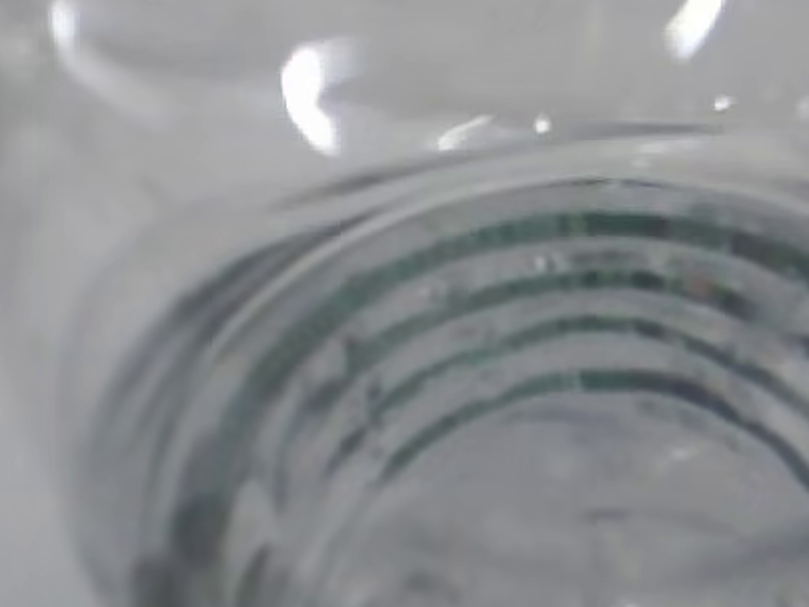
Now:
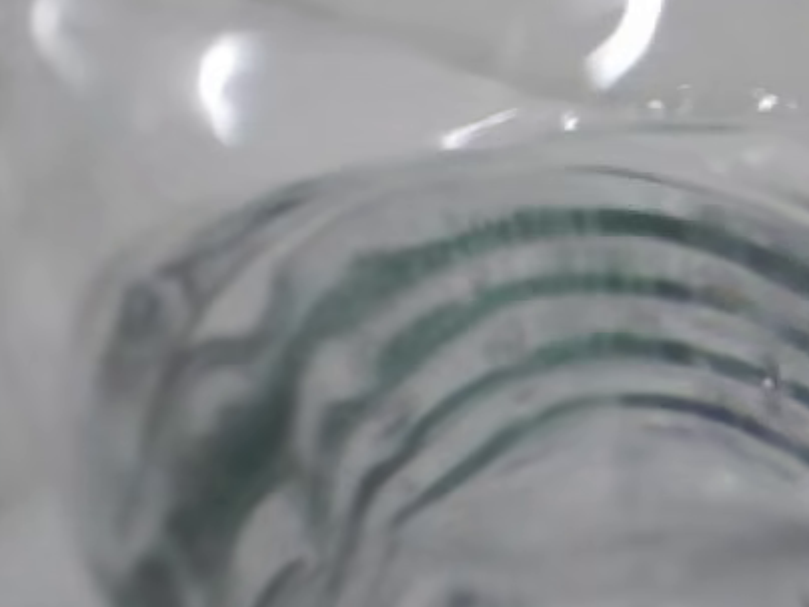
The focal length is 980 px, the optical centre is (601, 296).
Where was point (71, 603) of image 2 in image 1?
out of view
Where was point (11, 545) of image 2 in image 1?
out of view
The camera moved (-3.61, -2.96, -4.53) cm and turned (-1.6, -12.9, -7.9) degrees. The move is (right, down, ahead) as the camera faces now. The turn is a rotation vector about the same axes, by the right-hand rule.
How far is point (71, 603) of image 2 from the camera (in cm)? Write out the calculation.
Same point in image 1: out of view, so can't triangulate
Depth: about 24.7 cm
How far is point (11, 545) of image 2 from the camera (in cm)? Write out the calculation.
Same point in image 1: out of view, so can't triangulate
Depth: about 26.1 cm
